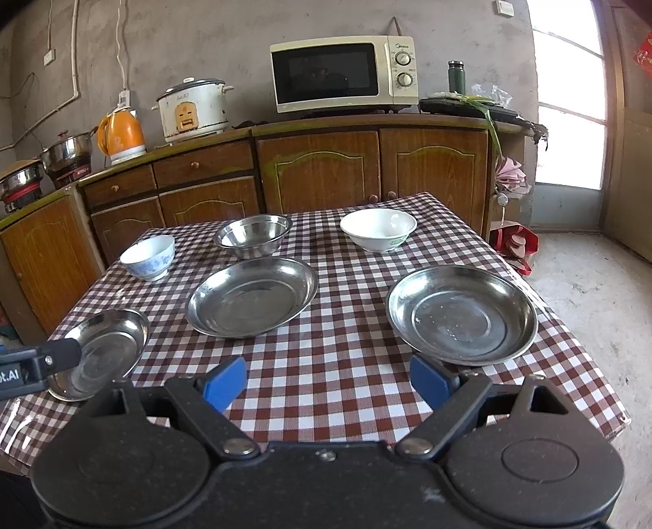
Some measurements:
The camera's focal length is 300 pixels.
- Is the camera more than 4 centimetres away from the point at column 497, row 406?
- yes
- Range to the point at column 93, row 241?
- 99.4 centimetres
- What's the z-distance of the point at column 535, row 190 from the camera?
- 150.2 centimetres
